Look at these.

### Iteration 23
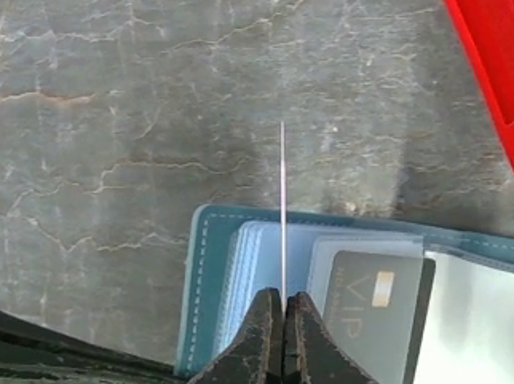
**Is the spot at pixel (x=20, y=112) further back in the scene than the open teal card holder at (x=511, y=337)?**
yes

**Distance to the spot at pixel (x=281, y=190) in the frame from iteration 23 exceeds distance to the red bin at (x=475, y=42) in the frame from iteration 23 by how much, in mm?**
55 millimeters


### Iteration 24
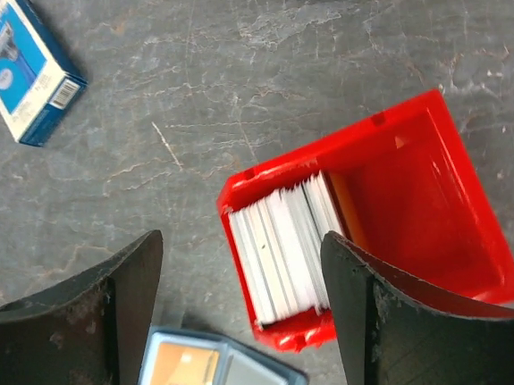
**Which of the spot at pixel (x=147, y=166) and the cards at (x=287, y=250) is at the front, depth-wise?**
the cards at (x=287, y=250)

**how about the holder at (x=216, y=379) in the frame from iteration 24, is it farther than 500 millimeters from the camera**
no

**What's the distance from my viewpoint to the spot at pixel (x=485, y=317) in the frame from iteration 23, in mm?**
196 millimeters

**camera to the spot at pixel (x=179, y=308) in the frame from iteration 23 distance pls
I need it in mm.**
260 millimeters

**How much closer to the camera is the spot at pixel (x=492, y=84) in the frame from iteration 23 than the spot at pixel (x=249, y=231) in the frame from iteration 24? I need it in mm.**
79 millimeters

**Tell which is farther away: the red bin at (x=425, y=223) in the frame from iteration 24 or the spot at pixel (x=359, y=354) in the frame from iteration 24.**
the red bin at (x=425, y=223) in the frame from iteration 24

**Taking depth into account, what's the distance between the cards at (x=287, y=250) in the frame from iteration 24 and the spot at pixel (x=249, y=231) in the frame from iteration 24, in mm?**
33 millimeters

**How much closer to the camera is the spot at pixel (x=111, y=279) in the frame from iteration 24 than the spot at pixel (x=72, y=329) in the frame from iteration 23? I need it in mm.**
189 millimeters

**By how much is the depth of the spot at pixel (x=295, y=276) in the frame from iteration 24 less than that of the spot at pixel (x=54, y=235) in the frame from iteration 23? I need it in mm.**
44 millimeters

